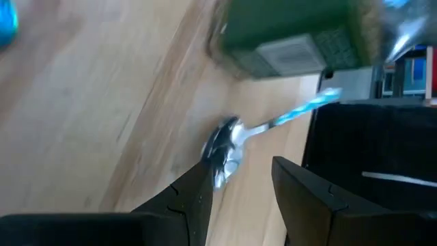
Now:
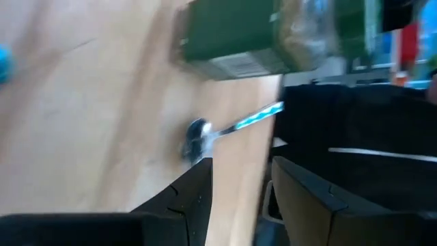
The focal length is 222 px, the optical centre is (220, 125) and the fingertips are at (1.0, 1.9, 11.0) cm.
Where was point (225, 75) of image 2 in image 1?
[268, 71]
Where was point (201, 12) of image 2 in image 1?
out of view
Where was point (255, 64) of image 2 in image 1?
[309, 56]
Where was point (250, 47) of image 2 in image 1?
[317, 26]
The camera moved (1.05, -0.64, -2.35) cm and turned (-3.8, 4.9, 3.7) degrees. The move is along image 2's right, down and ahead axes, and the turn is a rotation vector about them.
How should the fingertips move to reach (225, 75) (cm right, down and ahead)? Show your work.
Match in image 1: (268, 71)
Lens distortion: small
Corrected for the turn = (268, 71) rotated by (3.8, -4.9, -3.7) degrees = (245, 54)
Disparity in y = 54 − 75 = -21 px
Pixels from centre = 54 − 125 = -71 px
Depth = (focal length × move down − pixels from centre × move ahead) / disparity = (222 × (-0.64) − (-71) × (-2.35)) / (-21) = (-142.08 − 166.85) / (-21) = -308.93 / (-21) = 14.7 cm
Right of the camera = (x − centre x) × depth / focal length = (225 − 220) × 14.7 / 222 = 0.3 cm
Down from the camera = (y − centre y) × depth / focal length = (75 − 125) × 14.7 / 222 = -3.3 cm
From the fingertips = (right, down, depth) − fingertips = (0.3, -3.3, 14.7) − (1.0, 1.9, 11.0) = (-0.7, -5.2, 3.7) cm
Between the fingers? no
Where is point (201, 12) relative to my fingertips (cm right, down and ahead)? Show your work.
Match in image 1: out of view, so can't triangulate
Depth by eye ≈ 13.0 cm
Right of the camera = (x − centre x) × depth / focal length = (201 − 220) × 13.0 / 222 = -1.1 cm
Down from the camera = (y − centre y) × depth / focal length = (12 − 125) × 13.0 / 222 = -6.6 cm
From the fingertips = (right, down, depth) − fingertips = (-1.1, -6.6, 13.0) − (1.0, 1.9, 11.0) = (-2.1, -8.5, 2.0) cm
Between the fingers? no
